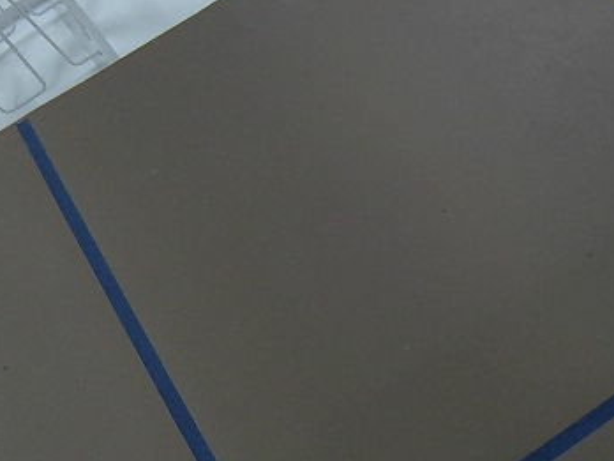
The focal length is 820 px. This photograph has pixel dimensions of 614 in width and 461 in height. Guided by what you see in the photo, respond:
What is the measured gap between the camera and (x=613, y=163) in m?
0.509

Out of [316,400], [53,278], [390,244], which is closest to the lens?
[316,400]

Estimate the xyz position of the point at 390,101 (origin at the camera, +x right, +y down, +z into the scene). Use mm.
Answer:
(57, -88, 561)

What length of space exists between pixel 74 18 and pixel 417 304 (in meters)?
0.470

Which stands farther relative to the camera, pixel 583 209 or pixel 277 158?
pixel 277 158

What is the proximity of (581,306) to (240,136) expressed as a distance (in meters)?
0.253

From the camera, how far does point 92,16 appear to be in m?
0.786

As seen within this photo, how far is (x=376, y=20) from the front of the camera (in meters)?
0.593

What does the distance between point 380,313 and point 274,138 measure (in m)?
0.148

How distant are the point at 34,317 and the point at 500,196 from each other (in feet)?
1.016

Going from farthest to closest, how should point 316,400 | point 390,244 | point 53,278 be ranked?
point 53,278
point 390,244
point 316,400

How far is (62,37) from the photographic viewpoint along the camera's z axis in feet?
2.547

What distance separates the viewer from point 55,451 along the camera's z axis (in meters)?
0.500

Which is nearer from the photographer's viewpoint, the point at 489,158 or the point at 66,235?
the point at 489,158

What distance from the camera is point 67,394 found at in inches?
20.25

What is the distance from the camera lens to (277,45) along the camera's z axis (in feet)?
1.966

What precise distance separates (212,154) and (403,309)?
0.175 metres

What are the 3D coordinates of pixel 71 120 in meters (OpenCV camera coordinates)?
(-0.169, -0.078, 0.606)

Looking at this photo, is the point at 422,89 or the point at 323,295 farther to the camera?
the point at 422,89

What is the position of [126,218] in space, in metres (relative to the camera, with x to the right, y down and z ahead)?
(-0.121, -0.008, 0.562)

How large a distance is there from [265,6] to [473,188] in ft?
0.711

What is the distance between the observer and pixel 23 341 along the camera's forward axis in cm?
53.6

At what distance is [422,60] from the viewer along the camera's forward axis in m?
0.570
